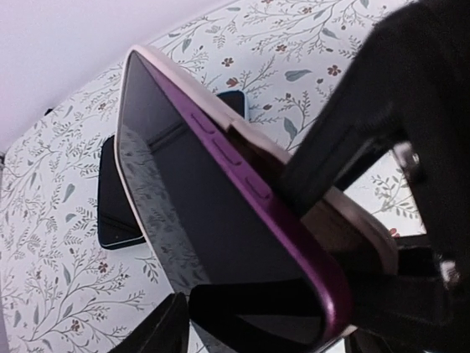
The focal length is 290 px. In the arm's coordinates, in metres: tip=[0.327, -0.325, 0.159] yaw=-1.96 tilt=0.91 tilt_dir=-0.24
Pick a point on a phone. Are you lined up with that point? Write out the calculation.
Phone: pixel (209, 218)
Where the gripper would land if lowered vertically: (266, 308)
Error right in the picture ≈ -0.008 m
Error up in the picture ≈ 0.026 m
Picture right, in the arm's axes = (cos(yaw), sin(yaw)) = (cos(-1.96), sin(-1.96)) = (-0.379, -0.925)
Picture up, in the arm's axes = (-sin(yaw), cos(yaw)) = (0.925, -0.379)
Move = error right · picture right + error up · picture up = -0.008 · (-0.379, -0.925) + 0.026 · (0.925, -0.379) = (0.027, -0.002) m
New position = tip + move = (0.327, -0.325) + (0.027, -0.002) = (0.354, -0.327) m
Distance to move = √(0.027² + (-0.002)²) = 0.027 m
Lined up (within 0.02 m)? 0.027 ≥ 0.02, so no
